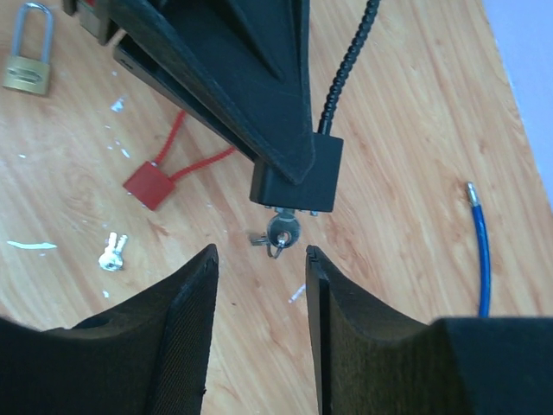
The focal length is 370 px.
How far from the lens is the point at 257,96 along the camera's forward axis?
0.123 m

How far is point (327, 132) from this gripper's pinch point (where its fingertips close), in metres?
0.056

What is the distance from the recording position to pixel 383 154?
1.424 feet

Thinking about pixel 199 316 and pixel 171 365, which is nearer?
pixel 171 365

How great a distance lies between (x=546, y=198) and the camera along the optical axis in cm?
54.5

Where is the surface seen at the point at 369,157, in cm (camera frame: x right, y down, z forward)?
(10.7, -5.7, 42.7)

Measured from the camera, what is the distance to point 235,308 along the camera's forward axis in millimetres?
372

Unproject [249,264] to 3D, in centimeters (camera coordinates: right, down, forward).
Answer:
(-2.7, 5.8, 37.7)

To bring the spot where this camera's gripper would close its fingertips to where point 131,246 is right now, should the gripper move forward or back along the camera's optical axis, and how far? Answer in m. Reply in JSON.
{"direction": "forward", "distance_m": 0.186}

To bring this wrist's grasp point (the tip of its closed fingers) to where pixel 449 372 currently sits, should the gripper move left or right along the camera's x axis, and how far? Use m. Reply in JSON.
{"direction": "right", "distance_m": 0.020}

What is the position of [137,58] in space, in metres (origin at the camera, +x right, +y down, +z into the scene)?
(-0.049, -0.053, 0.130)

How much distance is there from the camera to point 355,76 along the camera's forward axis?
418mm

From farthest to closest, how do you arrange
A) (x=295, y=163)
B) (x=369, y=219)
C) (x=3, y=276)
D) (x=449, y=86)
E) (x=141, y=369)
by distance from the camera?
(x=449, y=86)
(x=369, y=219)
(x=3, y=276)
(x=295, y=163)
(x=141, y=369)

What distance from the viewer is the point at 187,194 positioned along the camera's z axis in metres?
0.352

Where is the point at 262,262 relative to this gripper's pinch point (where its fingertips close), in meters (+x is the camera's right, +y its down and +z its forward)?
(-0.009, 0.037, 0.232)

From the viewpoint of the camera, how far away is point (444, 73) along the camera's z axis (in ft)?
1.529

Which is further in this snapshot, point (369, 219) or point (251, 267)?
point (369, 219)

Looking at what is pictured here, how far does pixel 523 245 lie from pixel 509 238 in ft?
0.103

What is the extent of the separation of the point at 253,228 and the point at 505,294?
384 millimetres

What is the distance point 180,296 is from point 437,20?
0.502 meters

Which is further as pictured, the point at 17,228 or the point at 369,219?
the point at 369,219

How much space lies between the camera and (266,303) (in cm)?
38.5

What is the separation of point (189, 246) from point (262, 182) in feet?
0.766

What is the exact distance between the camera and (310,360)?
40.5cm

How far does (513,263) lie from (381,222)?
238 millimetres

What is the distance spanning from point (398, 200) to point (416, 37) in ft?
0.655

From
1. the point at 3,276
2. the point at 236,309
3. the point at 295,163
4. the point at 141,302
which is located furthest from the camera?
the point at 236,309
